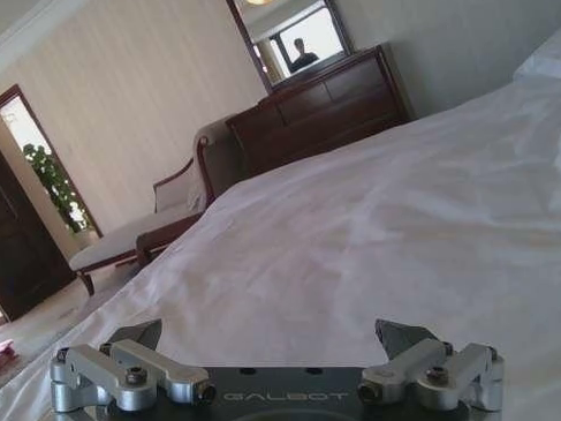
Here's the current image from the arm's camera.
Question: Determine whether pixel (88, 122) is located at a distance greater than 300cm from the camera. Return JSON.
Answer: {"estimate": true}

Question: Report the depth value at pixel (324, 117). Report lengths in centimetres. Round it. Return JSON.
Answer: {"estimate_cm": 304}

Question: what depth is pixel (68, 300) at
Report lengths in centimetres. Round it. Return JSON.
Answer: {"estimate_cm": 418}

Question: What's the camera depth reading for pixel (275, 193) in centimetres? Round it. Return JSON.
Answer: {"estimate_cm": 125}

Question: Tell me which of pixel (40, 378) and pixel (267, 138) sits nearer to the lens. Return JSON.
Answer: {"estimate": "pixel (40, 378)"}

